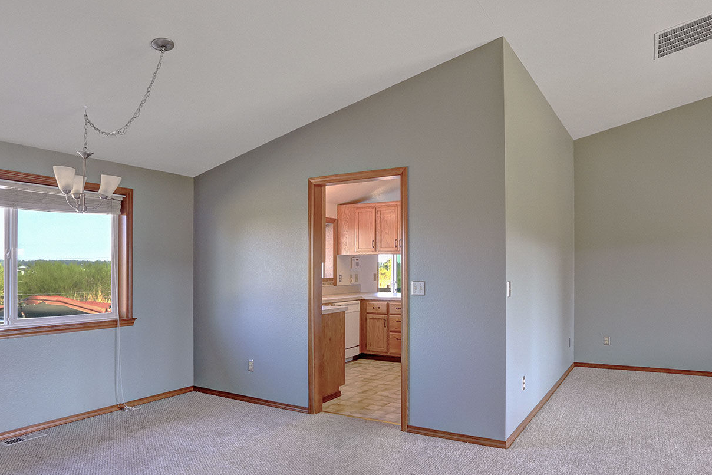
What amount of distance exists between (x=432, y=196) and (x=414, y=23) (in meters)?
1.19

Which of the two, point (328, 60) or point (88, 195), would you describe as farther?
point (88, 195)

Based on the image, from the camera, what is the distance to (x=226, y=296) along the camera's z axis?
191 inches

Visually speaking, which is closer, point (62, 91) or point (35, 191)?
point (62, 91)

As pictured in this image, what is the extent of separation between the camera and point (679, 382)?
513cm

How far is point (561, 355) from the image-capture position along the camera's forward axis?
17.5ft

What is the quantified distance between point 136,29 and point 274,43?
0.75 meters

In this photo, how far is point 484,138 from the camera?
354cm

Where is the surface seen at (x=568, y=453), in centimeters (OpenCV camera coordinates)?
(145, 147, 325)

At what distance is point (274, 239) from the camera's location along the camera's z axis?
14.9 ft

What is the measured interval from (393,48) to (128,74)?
1669mm

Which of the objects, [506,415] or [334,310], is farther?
[334,310]

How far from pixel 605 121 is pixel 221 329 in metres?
4.74

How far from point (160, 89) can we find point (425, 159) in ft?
6.19

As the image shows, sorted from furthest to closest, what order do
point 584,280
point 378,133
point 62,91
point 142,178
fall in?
point 584,280, point 142,178, point 378,133, point 62,91

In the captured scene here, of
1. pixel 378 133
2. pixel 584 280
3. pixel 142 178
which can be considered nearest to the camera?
pixel 378 133

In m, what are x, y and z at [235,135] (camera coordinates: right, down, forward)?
(-1.01, -0.85, 4.37)

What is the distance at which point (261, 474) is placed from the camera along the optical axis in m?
3.01

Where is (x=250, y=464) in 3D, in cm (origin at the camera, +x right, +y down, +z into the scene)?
(-67, 146, 318)

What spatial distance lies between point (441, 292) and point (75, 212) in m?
3.19

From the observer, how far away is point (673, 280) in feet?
18.4

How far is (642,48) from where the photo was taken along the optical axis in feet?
12.7

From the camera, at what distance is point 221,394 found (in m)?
4.83
